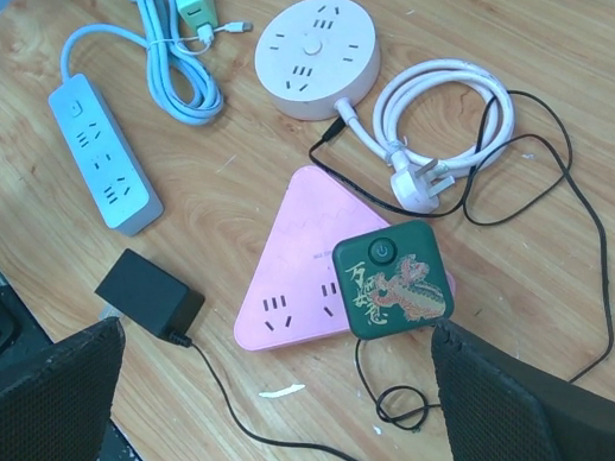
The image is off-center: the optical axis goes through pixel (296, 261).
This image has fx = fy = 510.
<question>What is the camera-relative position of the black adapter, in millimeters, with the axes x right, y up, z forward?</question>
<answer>-111, -25, 384</answer>
